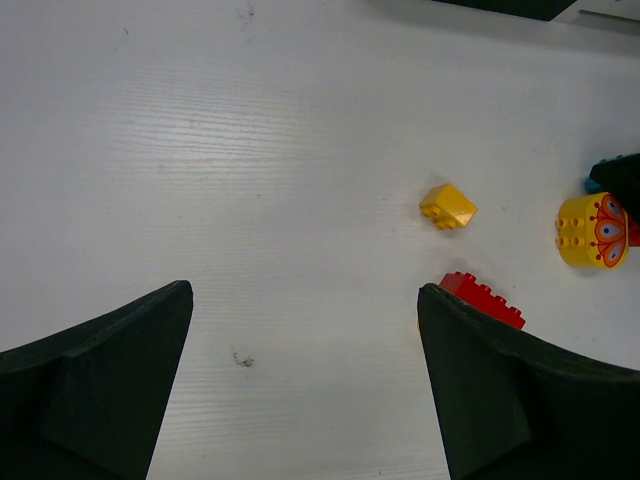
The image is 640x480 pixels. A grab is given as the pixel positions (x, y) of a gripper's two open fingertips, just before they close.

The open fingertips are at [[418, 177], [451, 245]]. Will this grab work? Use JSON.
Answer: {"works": true}

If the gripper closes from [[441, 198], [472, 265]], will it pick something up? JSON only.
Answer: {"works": false, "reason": "finger_hits_object"}

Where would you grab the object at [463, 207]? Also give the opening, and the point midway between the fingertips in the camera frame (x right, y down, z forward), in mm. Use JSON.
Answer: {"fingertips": [[412, 174], [468, 242]], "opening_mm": 72, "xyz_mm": [102, -30, 318]}

